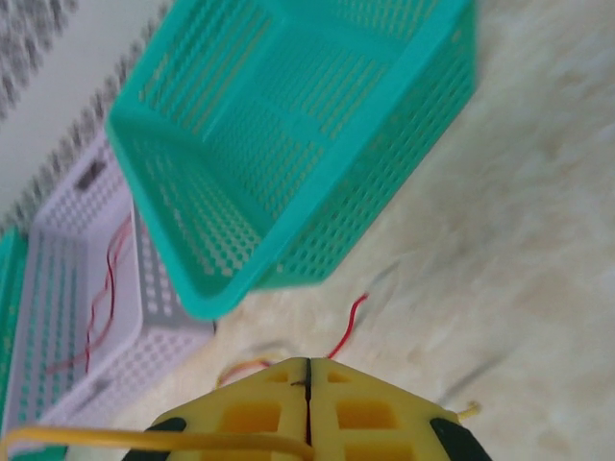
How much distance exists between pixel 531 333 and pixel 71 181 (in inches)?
22.63

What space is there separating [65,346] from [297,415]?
53.0 centimetres

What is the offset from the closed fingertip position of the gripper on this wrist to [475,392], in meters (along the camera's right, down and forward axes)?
(0.092, 0.052, 0.114)

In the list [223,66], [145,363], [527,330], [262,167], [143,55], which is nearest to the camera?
[527,330]

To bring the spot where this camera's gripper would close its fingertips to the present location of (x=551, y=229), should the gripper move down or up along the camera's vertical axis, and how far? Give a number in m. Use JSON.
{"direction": "up", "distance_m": 0.038}

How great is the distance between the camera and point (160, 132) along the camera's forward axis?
0.44 metres

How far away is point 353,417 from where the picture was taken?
72 mm

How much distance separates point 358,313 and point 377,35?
0.24m

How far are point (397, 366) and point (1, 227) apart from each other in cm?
66.9

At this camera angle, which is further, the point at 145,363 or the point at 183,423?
the point at 145,363

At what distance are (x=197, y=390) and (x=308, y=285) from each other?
150 millimetres

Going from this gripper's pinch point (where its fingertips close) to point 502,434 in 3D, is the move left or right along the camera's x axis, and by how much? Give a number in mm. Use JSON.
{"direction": "right", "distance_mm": 100}

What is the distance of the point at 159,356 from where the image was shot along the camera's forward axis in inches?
13.26

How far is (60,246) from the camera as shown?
1.851 ft

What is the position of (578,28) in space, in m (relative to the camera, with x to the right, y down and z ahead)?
(0.171, -0.130, 0.236)

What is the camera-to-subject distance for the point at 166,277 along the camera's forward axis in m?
0.34

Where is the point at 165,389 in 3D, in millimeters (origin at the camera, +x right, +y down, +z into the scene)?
(-141, 154, 373)

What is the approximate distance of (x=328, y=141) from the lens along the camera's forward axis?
33.8 cm

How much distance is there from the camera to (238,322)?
1.117ft

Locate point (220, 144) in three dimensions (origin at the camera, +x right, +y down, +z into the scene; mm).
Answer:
(-104, -107, 450)

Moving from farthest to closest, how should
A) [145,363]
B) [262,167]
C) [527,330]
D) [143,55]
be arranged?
1. [143,55]
2. [262,167]
3. [145,363]
4. [527,330]

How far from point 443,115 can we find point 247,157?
22.1 cm

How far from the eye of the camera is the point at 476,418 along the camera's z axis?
0.20 meters

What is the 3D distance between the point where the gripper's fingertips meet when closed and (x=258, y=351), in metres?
0.23

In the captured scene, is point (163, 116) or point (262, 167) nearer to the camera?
point (262, 167)

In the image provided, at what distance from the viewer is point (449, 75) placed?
0.730ft

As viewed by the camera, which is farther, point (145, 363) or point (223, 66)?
point (223, 66)
